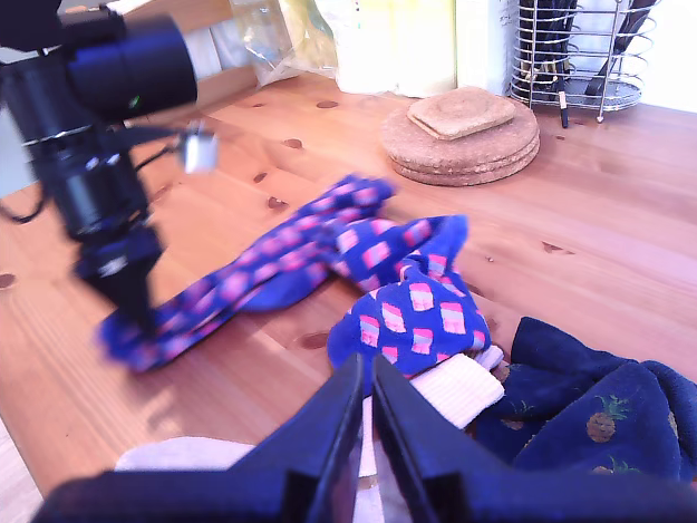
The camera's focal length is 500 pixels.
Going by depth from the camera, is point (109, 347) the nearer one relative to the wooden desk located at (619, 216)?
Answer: yes
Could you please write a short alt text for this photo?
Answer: A black robot arm reaches down to patterned fabric on a wooden surface.
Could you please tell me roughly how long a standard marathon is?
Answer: A standard marathon is about 42.2 kilometres long.
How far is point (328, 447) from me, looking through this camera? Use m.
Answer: 0.085 m
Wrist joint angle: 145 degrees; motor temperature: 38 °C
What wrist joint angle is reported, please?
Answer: 145 degrees
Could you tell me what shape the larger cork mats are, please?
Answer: Round and flat
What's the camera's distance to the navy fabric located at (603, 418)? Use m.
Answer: 0.268 m
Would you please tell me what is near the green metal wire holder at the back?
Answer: The wire holder is actually silver, not green, and some cork mats are near it.
